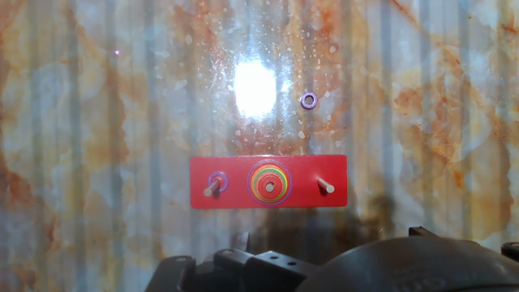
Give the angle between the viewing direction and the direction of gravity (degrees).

2 deg

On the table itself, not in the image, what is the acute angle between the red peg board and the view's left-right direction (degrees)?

1 deg

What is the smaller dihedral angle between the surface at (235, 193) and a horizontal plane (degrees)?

3 deg

